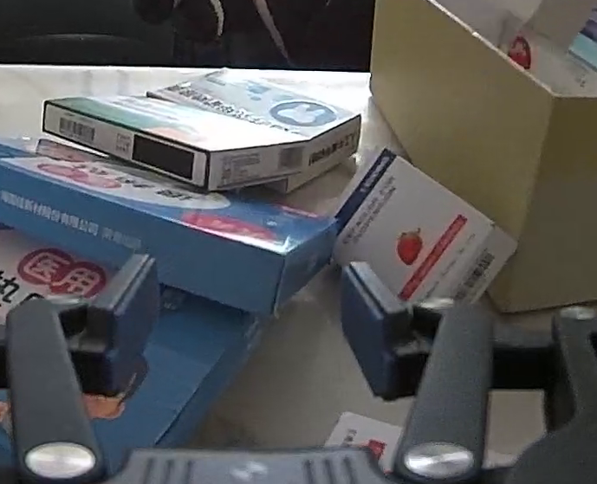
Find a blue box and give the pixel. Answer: (142, 220)
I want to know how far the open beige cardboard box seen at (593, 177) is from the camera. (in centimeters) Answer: 26.4 cm.
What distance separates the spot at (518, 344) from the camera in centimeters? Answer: 9.8 cm.
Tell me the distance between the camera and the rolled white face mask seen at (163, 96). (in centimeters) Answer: I don't see any rolled white face mask in this image.
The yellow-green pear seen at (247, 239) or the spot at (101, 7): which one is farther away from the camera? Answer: I can't find the yellow-green pear in this picture.
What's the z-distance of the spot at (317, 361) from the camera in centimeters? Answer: 28.0 cm.
